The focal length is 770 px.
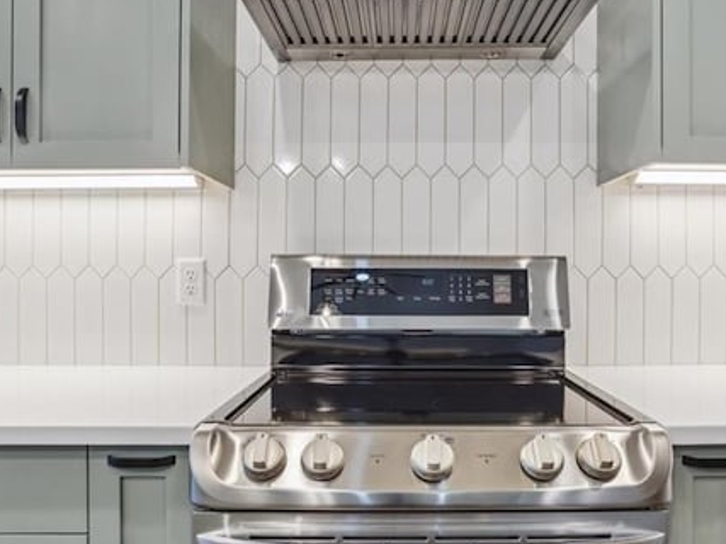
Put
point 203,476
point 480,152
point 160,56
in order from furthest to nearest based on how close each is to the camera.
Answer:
point 480,152
point 160,56
point 203,476

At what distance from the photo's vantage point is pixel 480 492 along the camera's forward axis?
116cm

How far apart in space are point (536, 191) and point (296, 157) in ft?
1.97

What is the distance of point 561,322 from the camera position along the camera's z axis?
5.59 ft

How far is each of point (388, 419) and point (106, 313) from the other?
93 centimetres

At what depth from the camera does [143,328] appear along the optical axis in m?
1.93

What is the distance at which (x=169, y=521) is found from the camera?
1302mm

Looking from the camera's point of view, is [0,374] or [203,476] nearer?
[203,476]

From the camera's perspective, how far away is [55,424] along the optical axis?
1308 millimetres

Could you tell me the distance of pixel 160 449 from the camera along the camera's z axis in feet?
4.26

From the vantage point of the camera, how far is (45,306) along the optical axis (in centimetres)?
195

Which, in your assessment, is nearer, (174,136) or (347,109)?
(174,136)

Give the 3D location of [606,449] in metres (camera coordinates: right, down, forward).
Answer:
(0.38, 0.28, 1.17)

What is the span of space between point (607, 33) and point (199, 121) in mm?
963

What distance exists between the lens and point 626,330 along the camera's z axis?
1.85 meters

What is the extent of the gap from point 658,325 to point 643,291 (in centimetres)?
9

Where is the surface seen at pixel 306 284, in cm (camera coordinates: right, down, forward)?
(-13, 3, 175)

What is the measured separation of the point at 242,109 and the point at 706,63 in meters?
1.07

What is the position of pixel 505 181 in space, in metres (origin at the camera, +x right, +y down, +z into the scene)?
(0.35, -0.23, 1.87)

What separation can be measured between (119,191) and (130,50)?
44 centimetres

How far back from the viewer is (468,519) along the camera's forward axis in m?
1.17

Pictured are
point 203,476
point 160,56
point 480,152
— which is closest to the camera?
point 203,476

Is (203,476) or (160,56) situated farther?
(160,56)
